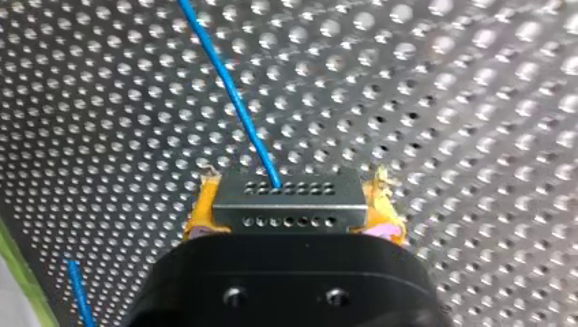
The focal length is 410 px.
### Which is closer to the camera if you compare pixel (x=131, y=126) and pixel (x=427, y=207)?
pixel (x=427, y=207)

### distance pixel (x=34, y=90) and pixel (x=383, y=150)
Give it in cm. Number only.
29.8

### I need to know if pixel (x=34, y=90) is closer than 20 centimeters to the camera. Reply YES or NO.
NO

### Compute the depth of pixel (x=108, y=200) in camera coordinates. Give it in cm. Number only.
38.7

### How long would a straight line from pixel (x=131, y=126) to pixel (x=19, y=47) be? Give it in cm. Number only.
11.4

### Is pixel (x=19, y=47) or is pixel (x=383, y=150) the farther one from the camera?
pixel (x=19, y=47)

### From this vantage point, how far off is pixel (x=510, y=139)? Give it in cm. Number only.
23.0

